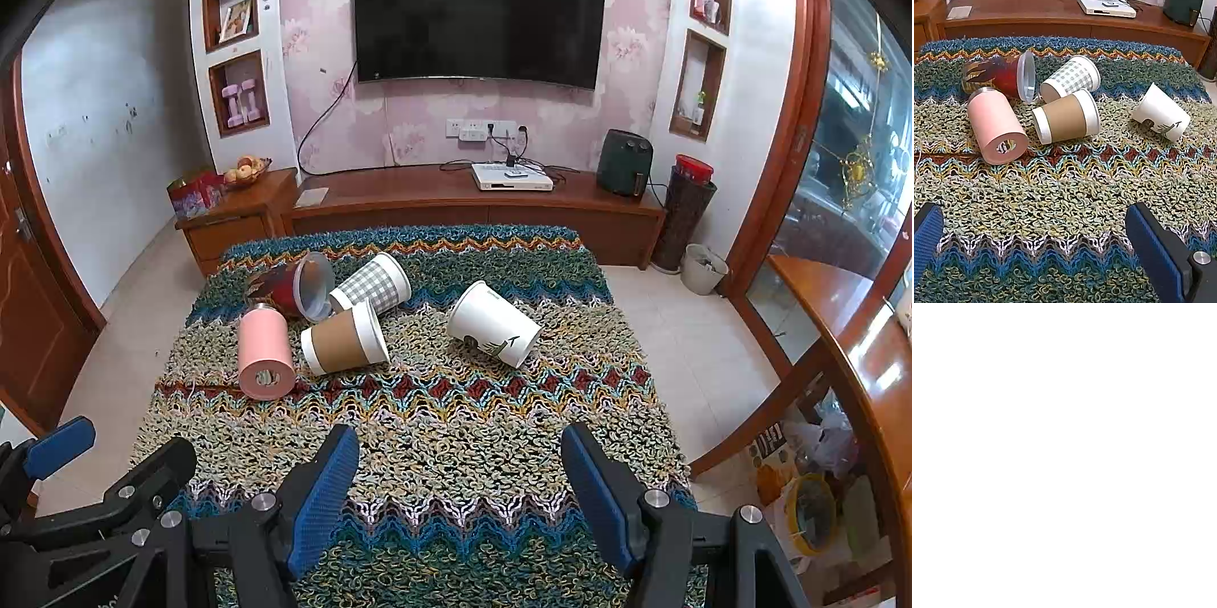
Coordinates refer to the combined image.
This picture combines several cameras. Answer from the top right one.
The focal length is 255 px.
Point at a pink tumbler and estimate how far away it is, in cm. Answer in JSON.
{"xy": [996, 124], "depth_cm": 32.3}
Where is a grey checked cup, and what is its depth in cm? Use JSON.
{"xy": [1070, 78], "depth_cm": 39.0}
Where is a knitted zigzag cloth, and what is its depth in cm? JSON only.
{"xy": [1030, 233], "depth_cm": 29.9}
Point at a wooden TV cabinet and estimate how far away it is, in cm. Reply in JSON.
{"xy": [1072, 21], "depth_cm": 127.9}
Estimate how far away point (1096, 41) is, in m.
0.572
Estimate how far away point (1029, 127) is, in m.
0.400
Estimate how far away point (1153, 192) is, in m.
0.332
